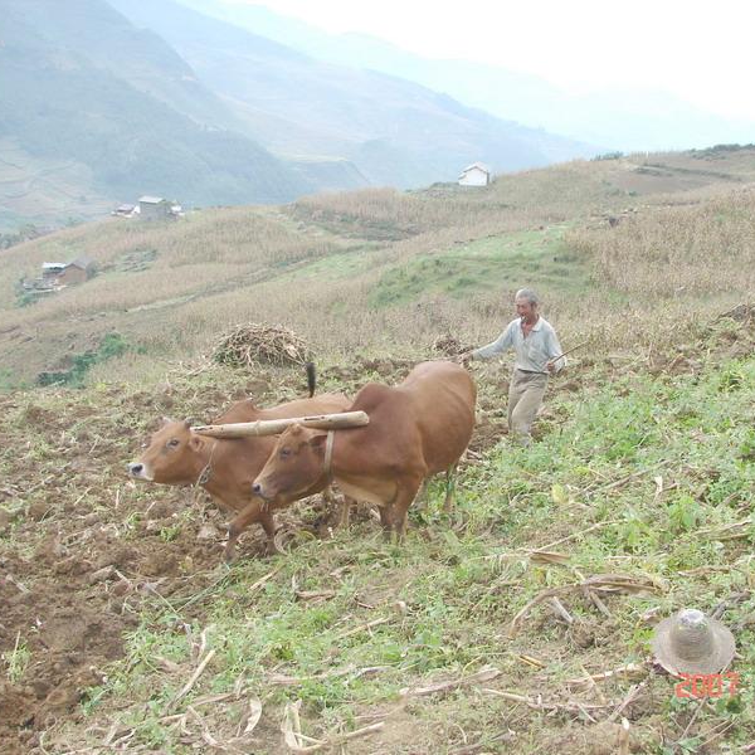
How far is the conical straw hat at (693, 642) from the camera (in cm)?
385.5
